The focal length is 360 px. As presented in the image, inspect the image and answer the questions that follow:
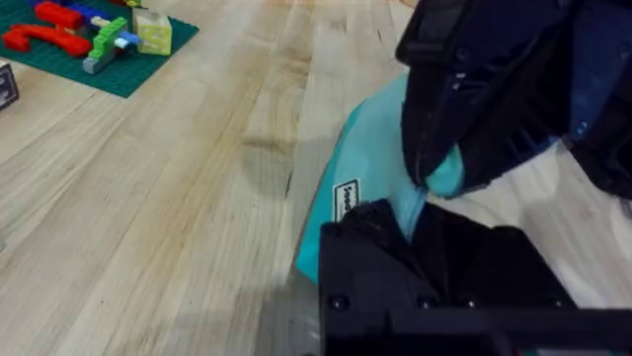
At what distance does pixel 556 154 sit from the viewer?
0.480 meters

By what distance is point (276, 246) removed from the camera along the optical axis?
243 millimetres

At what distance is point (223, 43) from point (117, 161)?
221mm

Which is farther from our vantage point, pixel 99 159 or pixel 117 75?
pixel 117 75

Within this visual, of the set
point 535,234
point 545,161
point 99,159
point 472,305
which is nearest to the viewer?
point 472,305

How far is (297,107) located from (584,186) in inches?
14.39

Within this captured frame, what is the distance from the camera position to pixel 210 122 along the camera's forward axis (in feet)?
1.024

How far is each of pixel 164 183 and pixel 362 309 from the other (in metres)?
0.182

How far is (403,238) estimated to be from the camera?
164mm

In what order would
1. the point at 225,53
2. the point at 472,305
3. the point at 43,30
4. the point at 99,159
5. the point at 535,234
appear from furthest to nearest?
the point at 225,53 → the point at 535,234 → the point at 43,30 → the point at 99,159 → the point at 472,305

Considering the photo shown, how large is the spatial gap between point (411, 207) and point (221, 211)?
0.439ft

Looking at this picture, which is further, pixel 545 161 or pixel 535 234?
pixel 545 161

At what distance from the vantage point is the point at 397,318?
105 mm

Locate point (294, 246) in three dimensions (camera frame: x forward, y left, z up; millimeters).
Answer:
(248, 13, -45)

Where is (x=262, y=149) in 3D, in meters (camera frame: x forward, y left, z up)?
(0.308, 0.044, 0.027)

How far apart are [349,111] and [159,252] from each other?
9.92 inches

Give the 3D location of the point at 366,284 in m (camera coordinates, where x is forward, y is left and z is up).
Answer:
(0.132, -0.020, -0.038)

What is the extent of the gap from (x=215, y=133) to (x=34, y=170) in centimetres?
12.6

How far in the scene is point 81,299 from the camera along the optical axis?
0.185 m

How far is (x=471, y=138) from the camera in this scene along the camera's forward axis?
16.3 centimetres

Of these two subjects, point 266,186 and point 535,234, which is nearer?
point 266,186

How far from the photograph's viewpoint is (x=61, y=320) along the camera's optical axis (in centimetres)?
17.6

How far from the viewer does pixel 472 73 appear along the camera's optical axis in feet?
0.465
